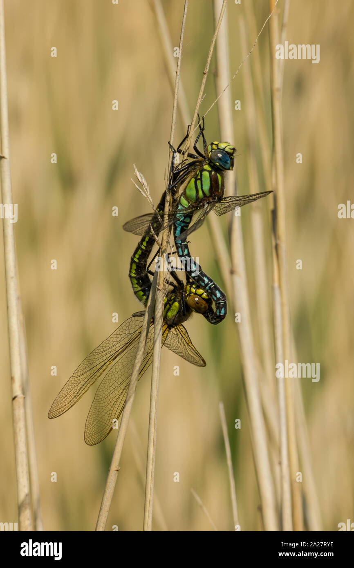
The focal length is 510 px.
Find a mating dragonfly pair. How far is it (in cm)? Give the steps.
Location: (180, 295)
Endpoints: (87, 442), (228, 142)
Size in the image = √((228 - 87)² + (442 - 142)²) = 331 px
True size ≈ 9.3 cm
Distance = focal length · true size / size in the image = 510 · 9.3 / 331 = 14.3 cm
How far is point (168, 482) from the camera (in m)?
0.18
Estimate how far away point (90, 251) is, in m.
0.18
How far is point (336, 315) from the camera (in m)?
0.18
